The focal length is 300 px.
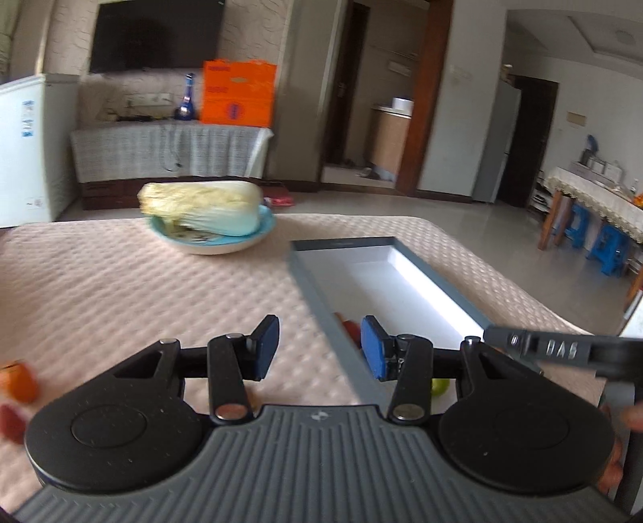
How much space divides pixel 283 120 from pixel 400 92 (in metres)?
2.170

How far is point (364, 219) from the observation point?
639mm

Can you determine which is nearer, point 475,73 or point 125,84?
point 125,84

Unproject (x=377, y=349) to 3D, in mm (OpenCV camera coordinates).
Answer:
(23, 38, 113)

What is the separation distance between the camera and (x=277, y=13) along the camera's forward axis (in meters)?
1.607

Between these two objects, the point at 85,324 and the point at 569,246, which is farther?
the point at 569,246

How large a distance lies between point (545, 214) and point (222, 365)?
448.8 cm

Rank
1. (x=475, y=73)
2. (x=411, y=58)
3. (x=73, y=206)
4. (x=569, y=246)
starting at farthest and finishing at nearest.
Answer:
(x=411, y=58), (x=569, y=246), (x=475, y=73), (x=73, y=206)

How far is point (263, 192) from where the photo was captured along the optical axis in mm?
1980

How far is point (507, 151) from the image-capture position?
2.965 meters

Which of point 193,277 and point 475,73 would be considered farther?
point 475,73

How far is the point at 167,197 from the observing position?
41.3 centimetres

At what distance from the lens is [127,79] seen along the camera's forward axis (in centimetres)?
147.7

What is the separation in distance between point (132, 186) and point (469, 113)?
9.709ft

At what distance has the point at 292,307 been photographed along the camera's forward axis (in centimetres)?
34.3

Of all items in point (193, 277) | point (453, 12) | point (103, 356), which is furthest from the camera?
point (453, 12)

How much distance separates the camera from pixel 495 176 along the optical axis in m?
3.079

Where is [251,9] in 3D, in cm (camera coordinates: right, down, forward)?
(-47.7, -167.4, 152.9)

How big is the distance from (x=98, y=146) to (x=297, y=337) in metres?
1.763

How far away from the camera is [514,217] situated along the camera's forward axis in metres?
3.119

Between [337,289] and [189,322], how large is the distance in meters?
0.188

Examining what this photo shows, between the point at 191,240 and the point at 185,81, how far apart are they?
70.71 inches

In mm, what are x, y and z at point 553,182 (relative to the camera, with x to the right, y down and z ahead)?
(1988, -598, 1944)
